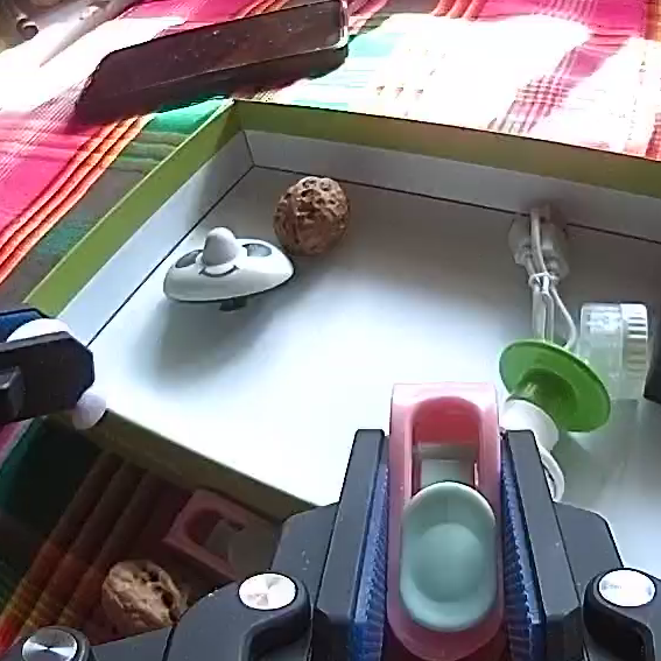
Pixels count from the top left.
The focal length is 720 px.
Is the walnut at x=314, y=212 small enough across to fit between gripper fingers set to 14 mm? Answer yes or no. No
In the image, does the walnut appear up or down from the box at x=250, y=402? up
